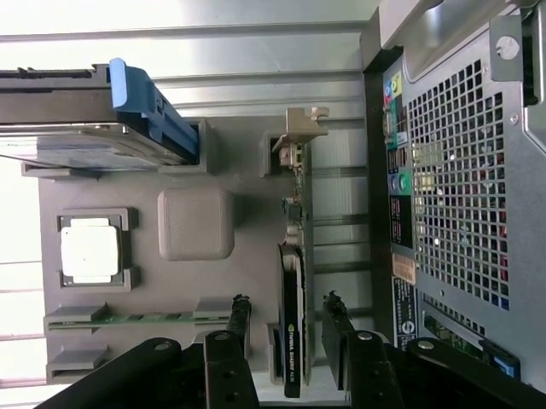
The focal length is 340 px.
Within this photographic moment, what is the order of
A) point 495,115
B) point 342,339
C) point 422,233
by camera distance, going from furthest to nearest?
point 422,233
point 495,115
point 342,339

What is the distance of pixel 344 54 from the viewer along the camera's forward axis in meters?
0.27

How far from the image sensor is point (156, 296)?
0.27m

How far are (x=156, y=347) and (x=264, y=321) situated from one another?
0.19 metres

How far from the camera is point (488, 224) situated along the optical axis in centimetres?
14.9

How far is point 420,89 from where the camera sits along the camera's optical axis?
203mm

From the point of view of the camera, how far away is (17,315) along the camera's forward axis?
0.906 feet

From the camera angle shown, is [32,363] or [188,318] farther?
[32,363]

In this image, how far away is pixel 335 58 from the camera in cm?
27.4

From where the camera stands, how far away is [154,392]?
89mm

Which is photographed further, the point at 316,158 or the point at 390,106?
the point at 316,158

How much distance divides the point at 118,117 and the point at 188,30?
0.19 metres

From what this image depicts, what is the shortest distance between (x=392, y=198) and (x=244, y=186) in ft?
0.38

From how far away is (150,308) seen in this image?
0.27 meters

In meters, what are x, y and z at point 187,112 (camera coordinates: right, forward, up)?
(-0.070, 0.274, 0.079)

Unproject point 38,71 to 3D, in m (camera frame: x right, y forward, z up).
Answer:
(-0.084, 0.119, 0.049)

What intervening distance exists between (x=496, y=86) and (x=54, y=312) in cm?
31.3

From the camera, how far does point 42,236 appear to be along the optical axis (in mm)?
265

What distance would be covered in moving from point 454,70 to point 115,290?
0.27 m

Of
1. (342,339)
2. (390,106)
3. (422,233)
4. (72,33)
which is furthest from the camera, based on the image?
(72,33)

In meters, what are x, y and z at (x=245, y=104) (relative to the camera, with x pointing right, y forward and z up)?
(-0.022, 0.275, 0.085)

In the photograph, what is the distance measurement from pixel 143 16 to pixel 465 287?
300mm
